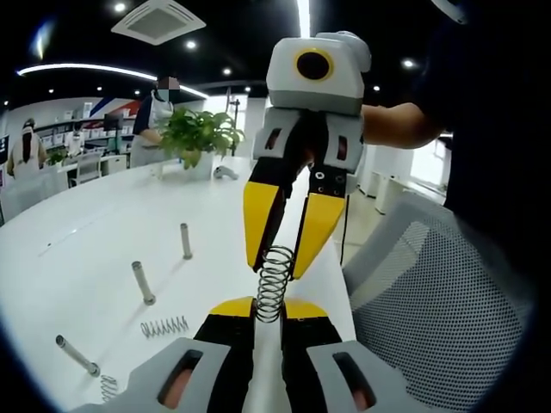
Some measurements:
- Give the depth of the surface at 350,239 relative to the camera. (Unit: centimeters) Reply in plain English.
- Seen from the camera, the surface at 350,239 lies at a depth of 216.5 centimetres.
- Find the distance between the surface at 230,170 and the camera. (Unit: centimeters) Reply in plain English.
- Seen from the camera, the surface at 230,170 lies at a depth of 82.6 centimetres.
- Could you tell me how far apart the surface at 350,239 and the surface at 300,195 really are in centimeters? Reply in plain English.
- Between the surface at 350,239 and the surface at 300,195, the distance is 181.1 centimetres.
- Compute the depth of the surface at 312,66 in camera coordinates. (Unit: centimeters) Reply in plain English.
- The estimated depth of the surface at 312,66 from the camera is 9.4 centimetres.
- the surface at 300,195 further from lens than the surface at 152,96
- No
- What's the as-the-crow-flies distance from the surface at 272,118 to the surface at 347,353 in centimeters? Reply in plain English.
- The Euclidean distance from the surface at 272,118 to the surface at 347,353 measures 15.7 centimetres.
